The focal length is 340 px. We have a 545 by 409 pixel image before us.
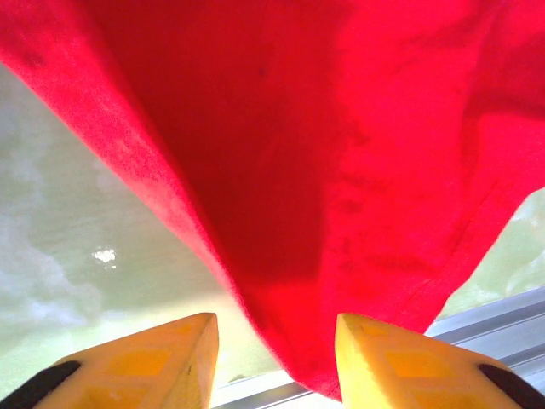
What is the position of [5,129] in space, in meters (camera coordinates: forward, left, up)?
(0.091, 0.074, 0.021)

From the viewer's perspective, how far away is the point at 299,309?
5.21 inches

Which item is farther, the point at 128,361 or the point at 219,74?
the point at 219,74

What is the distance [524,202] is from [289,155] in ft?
0.384

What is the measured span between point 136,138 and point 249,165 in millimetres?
36

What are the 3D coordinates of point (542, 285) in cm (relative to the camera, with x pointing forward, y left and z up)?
(17.2, -14.1, -4.2)

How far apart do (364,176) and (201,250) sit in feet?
0.211

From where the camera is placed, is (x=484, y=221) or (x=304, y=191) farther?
(x=484, y=221)

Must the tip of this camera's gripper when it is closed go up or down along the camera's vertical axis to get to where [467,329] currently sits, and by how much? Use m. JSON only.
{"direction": "down", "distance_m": 0.033}

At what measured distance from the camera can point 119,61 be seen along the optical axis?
92 mm

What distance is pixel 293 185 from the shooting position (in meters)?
0.117

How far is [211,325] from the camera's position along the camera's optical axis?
0.085m

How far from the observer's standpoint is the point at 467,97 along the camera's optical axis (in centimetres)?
12.6

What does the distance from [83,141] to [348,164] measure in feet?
0.283

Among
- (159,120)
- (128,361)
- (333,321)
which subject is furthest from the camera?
(333,321)

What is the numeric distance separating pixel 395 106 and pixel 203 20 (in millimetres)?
71

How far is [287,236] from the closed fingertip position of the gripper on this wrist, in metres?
0.032

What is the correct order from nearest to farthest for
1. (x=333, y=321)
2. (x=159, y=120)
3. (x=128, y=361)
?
(x=128, y=361), (x=159, y=120), (x=333, y=321)

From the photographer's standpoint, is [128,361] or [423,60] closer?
[128,361]

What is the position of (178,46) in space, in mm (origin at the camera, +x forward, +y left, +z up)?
(96, 27, 45)

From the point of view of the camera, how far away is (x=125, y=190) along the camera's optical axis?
0.342ft

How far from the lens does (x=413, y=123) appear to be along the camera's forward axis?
0.123 metres

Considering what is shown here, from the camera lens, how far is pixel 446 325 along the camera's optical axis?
0.162 metres

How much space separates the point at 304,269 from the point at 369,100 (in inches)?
2.58

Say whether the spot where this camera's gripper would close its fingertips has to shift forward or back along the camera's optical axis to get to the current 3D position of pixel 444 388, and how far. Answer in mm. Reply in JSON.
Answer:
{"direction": "back", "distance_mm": 38}

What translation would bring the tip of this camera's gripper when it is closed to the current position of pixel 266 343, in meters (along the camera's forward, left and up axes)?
(0.036, 0.004, -0.025)

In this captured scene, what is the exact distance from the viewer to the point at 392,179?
0.127 m
